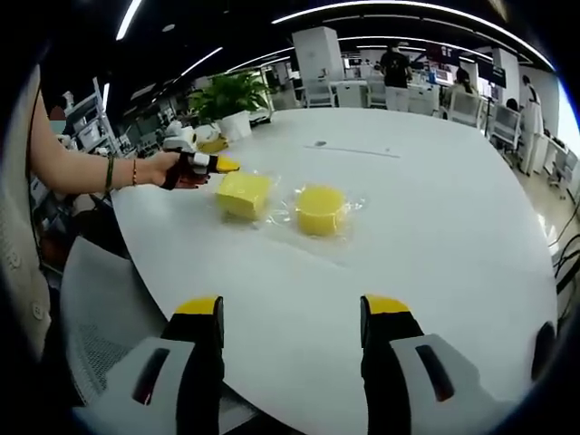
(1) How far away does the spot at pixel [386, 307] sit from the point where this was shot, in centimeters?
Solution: Looks like 8.3 centimeters.
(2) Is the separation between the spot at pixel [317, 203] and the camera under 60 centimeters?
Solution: Yes
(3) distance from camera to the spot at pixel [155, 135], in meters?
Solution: It's about 4.251 meters away.
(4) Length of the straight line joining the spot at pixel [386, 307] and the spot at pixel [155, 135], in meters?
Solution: 6.287 meters
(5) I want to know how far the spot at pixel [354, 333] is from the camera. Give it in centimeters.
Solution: It's roughly 17.3 centimeters from the lens.
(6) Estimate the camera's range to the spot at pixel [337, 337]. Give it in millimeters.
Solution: It's about 175 millimeters away.
